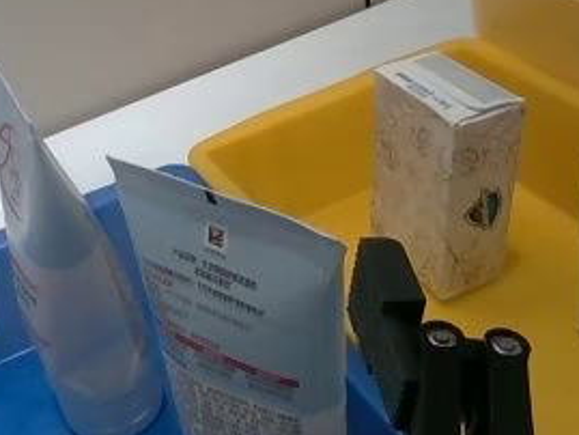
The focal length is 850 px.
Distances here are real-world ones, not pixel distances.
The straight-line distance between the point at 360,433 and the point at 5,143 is 15.9 cm.
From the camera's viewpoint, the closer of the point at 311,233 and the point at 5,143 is the point at 311,233.
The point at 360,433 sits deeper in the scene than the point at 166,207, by 6.7 cm.
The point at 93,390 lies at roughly 33.3 cm from the camera.
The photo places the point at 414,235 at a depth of 41.7 cm.
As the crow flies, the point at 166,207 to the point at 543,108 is 27.2 cm.
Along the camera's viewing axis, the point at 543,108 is 44.1 cm out.
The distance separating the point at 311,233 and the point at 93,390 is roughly 16.7 cm.
